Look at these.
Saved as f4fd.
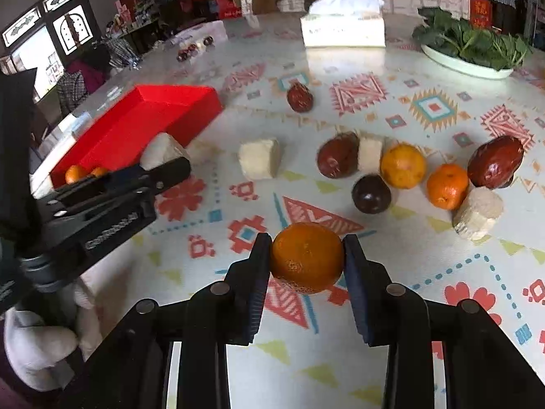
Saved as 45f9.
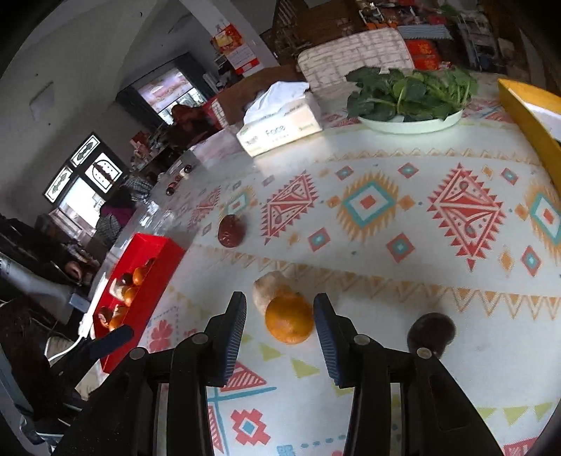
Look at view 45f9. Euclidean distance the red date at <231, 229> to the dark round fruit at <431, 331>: 20.4 cm
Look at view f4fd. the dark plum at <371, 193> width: 2.5 cm
